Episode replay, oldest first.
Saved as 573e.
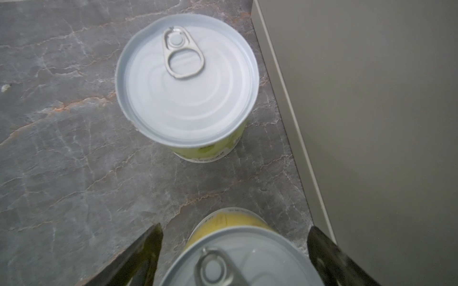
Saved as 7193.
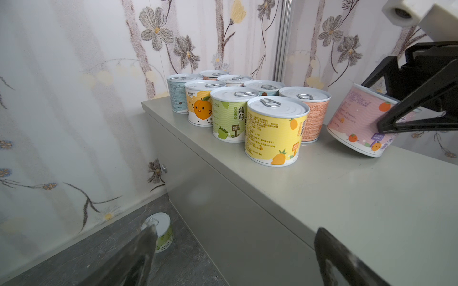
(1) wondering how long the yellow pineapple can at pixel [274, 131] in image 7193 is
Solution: In the real world, the longest dimension of the yellow pineapple can at pixel [274, 131] in image 7193 is about 9.4 cm.
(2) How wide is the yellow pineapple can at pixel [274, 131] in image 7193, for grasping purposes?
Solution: From the image, the width of the yellow pineapple can at pixel [274, 131] in image 7193 is estimated at 6.7 cm.
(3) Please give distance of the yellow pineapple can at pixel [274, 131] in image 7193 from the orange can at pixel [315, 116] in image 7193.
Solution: Between the yellow pineapple can at pixel [274, 131] in image 7193 and the orange can at pixel [315, 116] in image 7193, the distance is 8.7 cm.
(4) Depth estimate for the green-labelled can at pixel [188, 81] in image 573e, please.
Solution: The camera is separated from the green-labelled can at pixel [188, 81] in image 573e by 8.7 cm.
